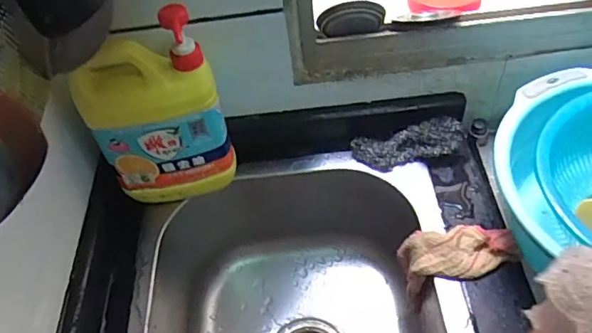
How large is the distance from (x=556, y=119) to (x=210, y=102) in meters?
0.388

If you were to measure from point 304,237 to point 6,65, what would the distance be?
480 mm

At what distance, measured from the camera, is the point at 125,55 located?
0.526 m

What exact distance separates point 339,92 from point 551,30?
0.852ft

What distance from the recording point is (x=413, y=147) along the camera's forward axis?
67.7cm

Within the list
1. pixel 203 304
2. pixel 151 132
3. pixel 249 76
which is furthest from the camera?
pixel 203 304

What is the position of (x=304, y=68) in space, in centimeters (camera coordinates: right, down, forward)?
(1.1, -12.0, 64.7)

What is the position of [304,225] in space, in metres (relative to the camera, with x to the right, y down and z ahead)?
(0.013, 0.090, 0.807)

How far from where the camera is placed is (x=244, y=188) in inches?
30.53

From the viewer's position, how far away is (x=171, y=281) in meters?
0.759

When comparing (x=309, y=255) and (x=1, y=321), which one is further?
(x=309, y=255)

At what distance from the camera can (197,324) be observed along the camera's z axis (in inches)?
29.93

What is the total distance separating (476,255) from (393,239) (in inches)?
8.57

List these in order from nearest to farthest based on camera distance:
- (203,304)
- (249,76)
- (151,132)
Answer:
(151,132) < (249,76) < (203,304)

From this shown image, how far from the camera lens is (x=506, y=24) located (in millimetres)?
608

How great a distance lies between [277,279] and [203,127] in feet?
1.037

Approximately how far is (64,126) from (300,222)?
36.1cm

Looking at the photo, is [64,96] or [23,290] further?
[23,290]

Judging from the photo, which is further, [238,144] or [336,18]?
[238,144]

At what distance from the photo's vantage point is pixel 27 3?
374mm

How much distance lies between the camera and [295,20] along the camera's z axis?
0.603 meters

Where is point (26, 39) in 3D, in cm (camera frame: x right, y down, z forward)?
(-21.4, -10.1, 41.9)

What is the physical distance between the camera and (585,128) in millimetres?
607
